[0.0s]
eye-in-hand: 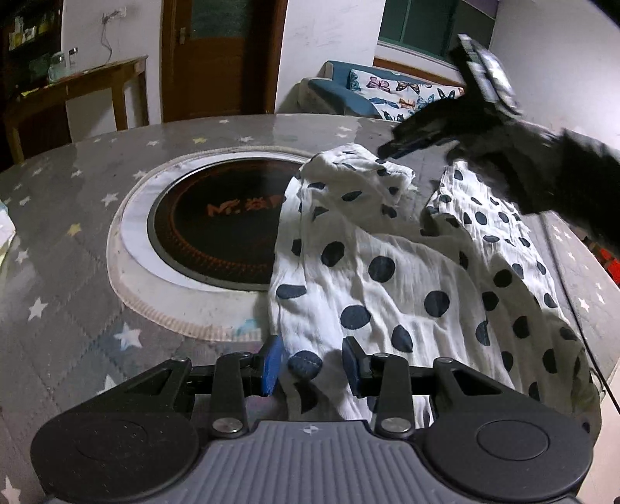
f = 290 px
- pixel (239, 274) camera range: 22.4 cm.
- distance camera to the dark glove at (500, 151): 21.9 cm.
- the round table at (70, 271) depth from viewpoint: 19.3 cm.
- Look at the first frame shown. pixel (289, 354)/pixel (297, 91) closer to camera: Pixel (289, 354).
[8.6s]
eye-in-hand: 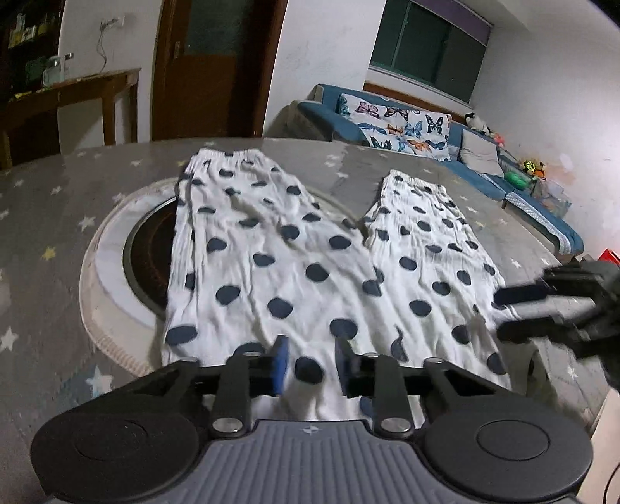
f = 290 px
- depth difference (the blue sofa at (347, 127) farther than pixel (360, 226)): 107.7 cm.
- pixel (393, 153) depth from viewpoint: 65.7 cm.
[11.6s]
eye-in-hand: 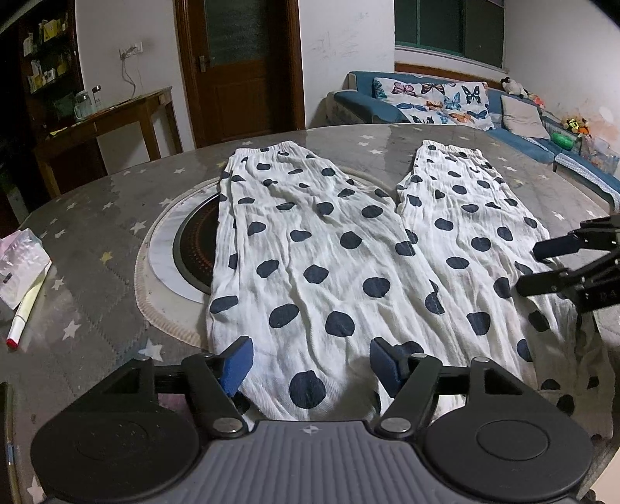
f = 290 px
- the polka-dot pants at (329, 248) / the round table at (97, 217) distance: 37.1 cm.
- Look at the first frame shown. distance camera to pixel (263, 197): 30.8 cm.
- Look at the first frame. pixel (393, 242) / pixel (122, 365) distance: 21.9 cm.
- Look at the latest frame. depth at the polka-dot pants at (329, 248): 25.6 cm.
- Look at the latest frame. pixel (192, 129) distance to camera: 187.6 cm.
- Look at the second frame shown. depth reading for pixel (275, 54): 162.3 cm.
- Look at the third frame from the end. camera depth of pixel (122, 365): 15.1 cm.
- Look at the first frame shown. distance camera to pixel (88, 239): 22.4 cm.
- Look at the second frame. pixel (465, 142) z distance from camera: 238.3 cm.
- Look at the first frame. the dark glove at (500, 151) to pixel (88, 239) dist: 41.8 cm.
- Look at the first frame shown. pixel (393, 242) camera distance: 22.3 cm.
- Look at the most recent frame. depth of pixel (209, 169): 43.1 cm.
